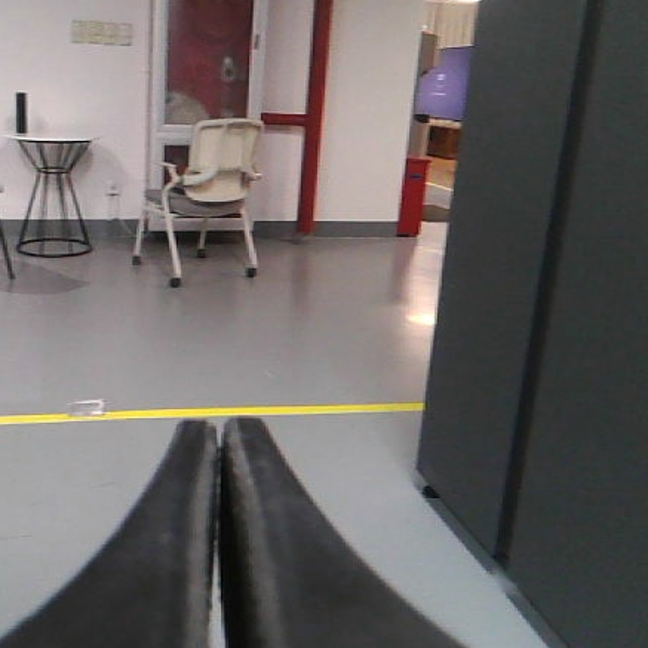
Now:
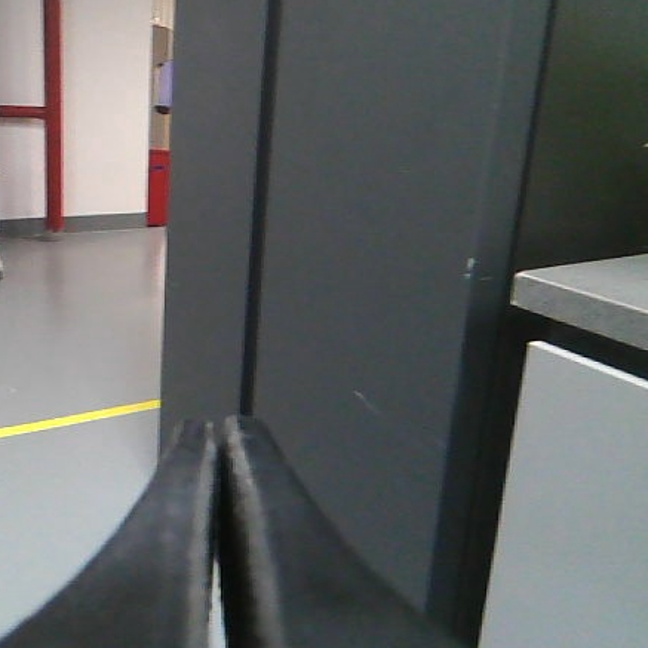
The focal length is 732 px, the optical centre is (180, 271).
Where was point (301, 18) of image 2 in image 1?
[624, 34]
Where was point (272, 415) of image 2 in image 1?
[554, 422]
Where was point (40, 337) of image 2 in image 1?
[294, 332]
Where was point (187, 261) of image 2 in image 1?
[468, 266]
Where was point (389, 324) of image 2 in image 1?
out of view
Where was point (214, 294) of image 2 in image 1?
[497, 299]
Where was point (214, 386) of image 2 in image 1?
[488, 389]
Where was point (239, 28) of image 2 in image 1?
[551, 43]
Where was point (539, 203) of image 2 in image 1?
out of view
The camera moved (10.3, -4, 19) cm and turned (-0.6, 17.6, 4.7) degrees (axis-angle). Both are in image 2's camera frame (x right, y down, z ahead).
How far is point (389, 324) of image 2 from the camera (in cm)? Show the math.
Match in image 1: out of view, so can't triangulate
Depth ≈ 108.6 cm
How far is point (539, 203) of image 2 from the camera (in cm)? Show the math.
Match in image 1: out of view, so can't triangulate
Depth ≈ 97.0 cm
